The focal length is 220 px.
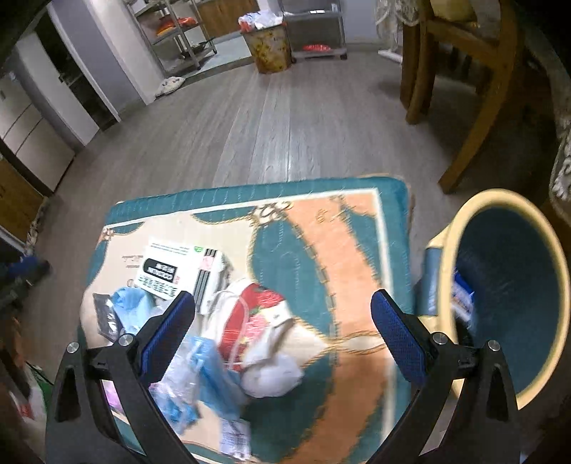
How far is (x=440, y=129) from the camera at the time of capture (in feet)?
1.855

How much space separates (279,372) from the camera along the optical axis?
0.174 metres

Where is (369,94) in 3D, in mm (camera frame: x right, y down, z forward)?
(356, -577, 723)

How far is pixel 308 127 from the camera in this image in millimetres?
679

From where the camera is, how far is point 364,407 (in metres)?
0.143

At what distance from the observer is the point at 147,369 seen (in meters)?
0.055

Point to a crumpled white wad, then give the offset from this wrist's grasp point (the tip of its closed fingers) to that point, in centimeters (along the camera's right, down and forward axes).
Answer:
(272, 374), offset (-1.0, 9.3, 4.3)

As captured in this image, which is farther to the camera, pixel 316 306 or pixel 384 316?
pixel 316 306

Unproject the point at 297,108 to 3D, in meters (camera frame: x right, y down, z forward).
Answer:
(0.057, -0.484, 0.750)

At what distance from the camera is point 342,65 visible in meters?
0.904

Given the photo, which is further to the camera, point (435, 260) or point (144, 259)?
point (144, 259)

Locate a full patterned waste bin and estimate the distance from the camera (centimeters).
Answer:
[269, 46], 83.0 centimeters

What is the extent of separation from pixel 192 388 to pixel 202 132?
93.0 centimetres

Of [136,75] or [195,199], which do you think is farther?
[136,75]

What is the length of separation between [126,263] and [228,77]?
135.5cm

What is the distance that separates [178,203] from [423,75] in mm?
739

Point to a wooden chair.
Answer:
(498, 92)

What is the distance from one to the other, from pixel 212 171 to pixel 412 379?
2.391 feet

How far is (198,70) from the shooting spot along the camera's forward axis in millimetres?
1444

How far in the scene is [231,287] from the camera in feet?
0.708
